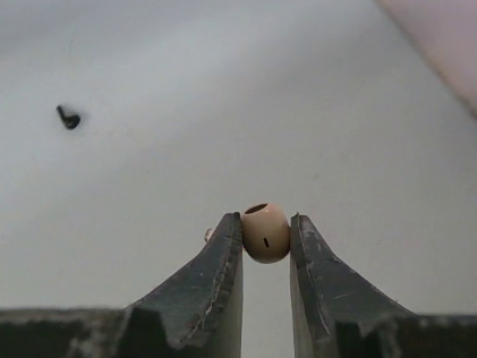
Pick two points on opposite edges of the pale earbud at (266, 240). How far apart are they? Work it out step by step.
Physical size ~ 1.7 cm
Edges: (263, 204), (268, 262)
Apparent size = sqrt((268 - 263)**2 + (262 - 204)**2) = 58 px
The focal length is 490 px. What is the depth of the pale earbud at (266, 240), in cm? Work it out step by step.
Depth = focal length * physical size / apparent size = 490 * 1.7 / 58 = 14.4 cm
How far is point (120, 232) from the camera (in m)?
0.49
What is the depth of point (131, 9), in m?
0.58
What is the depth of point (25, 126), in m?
0.50
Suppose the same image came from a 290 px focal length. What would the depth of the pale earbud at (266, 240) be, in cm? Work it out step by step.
Depth = focal length * physical size / apparent size = 290 * 1.7 / 58 = 8.5 cm
